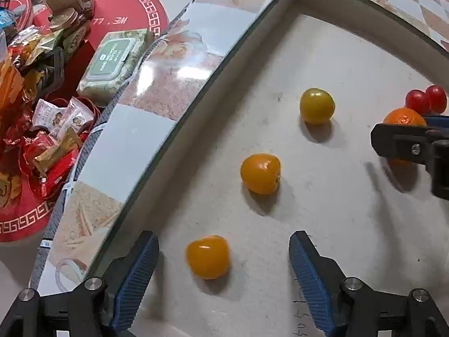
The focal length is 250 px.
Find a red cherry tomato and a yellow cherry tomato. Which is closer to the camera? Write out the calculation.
Red cherry tomato: pixel (416, 100), depth ≈ 13.3 cm
Yellow cherry tomato: pixel (208, 253), depth ≈ 11.1 cm
Depths: 11.1 < 13.3
Closer to the camera: yellow cherry tomato
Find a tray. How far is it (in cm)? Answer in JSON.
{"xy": [240, 334], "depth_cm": 11.3}
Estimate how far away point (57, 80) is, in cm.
33.2
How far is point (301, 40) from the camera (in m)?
0.173
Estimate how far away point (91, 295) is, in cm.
6.6
